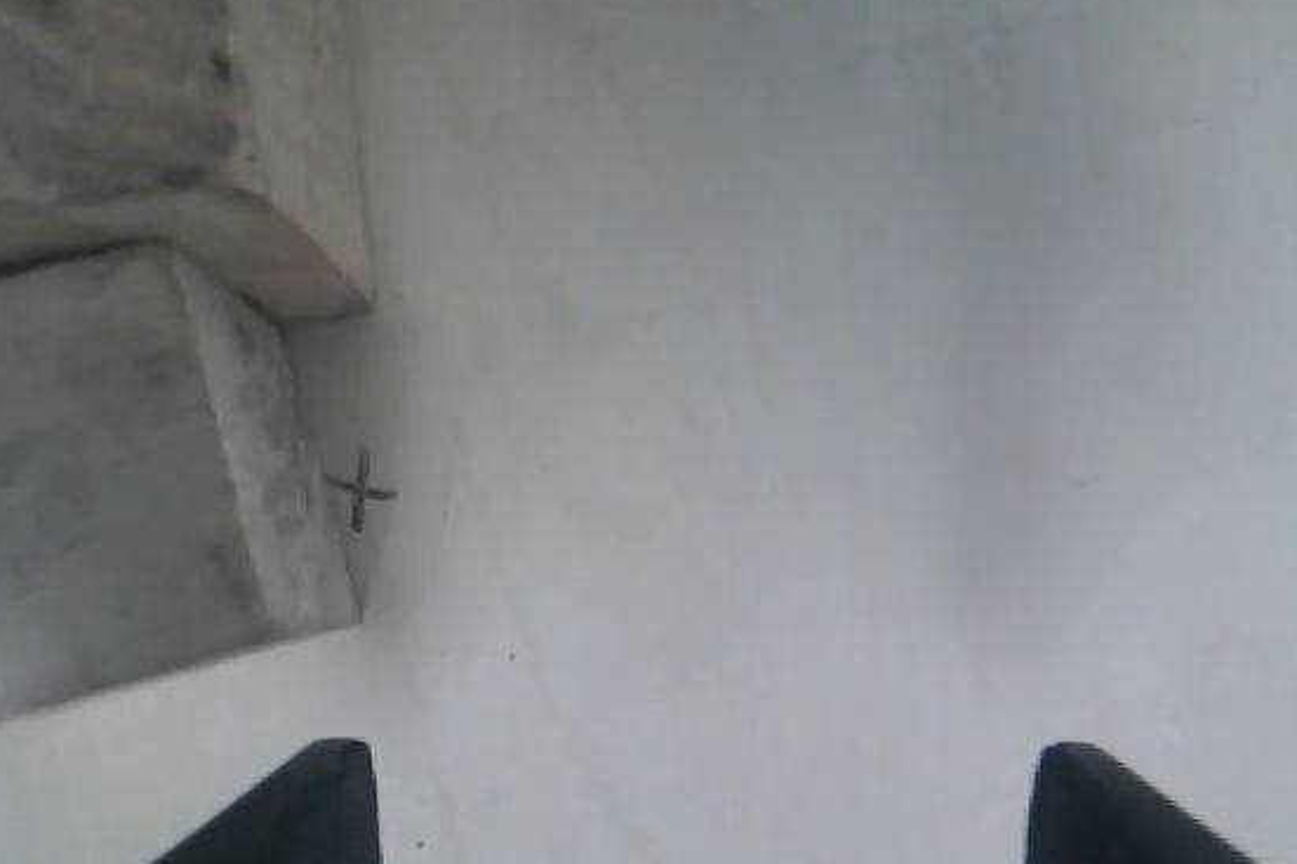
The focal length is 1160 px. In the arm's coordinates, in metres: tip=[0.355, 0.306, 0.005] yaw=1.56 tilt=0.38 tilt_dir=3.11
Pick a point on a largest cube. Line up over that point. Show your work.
Largest cube: at (147, 530)
Spot straight below the gripper: (690, 764)
Error right in the image ≈ -0.049 m
Error up in the image ≈ 0.028 m
Image right, in the arm's axes = (cos(yaw), sin(yaw)) = (cos(1.56), sin(1.56)) = (0.011, 1.000)
Image up, in the arm's axes = (-sin(yaw), cos(yaw)) = (-1.000, 0.011)
Move = error right × image right + error up × image up = -0.049 × (0.011, 1.000) + 0.028 × (-1.000, 0.011) = (-0.029, -0.049) m
Goal = tip + move = (0.355, 0.306) + (-0.029, -0.049) = (0.326, 0.257) m
Length of the move = √((-0.029)² + (-0.049)²) = 0.057 m
Already lined up (within 0.02 m)? 0.057 ≥ 0.02, so no
